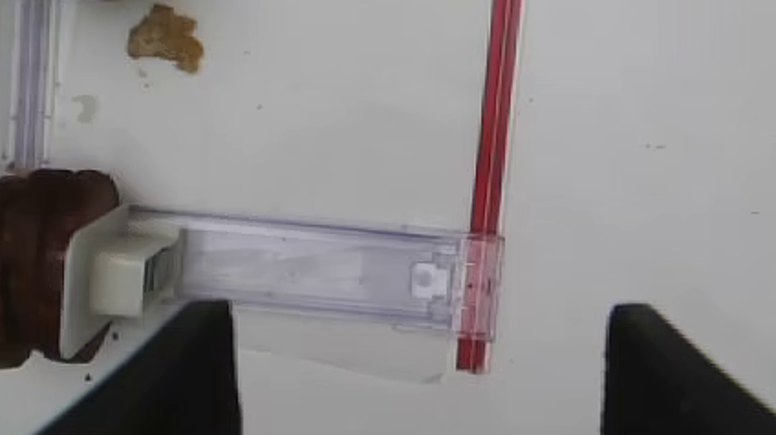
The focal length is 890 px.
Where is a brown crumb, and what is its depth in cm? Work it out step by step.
Position in the image: (163, 35)
Endpoints: (135, 27), (202, 45)
Apparent size = sqrt((202 - 135)^2 + (45 - 27)^2) = 69 px
Physical size: about 2.4 cm
Depth = focal length * physical size / apparent size = 890 * 2.4 / 69 = 31.0 cm
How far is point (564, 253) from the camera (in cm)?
32.5
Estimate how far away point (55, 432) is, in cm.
8.6
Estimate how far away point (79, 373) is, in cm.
32.6
